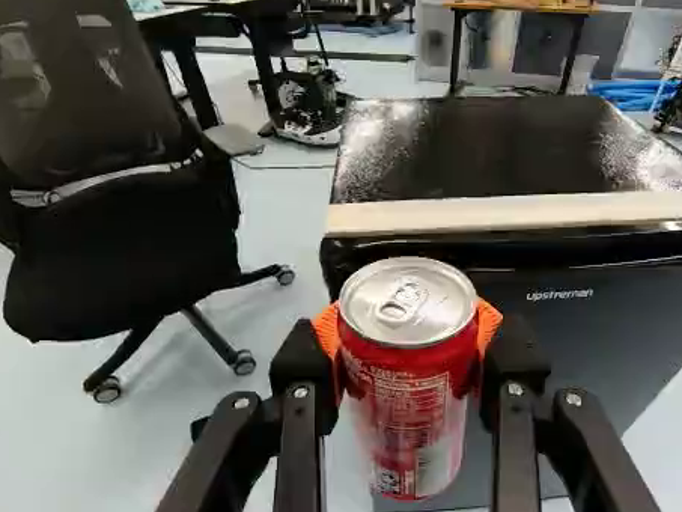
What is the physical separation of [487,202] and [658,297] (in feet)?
0.667

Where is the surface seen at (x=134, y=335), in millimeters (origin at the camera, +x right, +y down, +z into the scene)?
(-592, 230, 1185)

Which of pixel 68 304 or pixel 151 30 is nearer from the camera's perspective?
pixel 68 304

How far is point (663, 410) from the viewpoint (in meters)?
0.876

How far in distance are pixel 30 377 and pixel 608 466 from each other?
157.7 centimetres

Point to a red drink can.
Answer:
(407,380)

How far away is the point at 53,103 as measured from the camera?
2.958 ft

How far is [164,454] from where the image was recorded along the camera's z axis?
3.349 ft

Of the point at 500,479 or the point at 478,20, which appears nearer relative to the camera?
the point at 500,479

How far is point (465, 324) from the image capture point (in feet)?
0.400

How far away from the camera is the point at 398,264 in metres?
0.154

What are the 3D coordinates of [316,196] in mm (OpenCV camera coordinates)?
(-117, -305, 1896)

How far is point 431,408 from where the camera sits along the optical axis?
0.440 ft

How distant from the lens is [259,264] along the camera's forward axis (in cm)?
154.4

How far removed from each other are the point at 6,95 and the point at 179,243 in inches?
18.20

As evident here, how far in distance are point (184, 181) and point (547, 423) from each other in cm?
115.6

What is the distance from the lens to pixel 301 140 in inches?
92.00
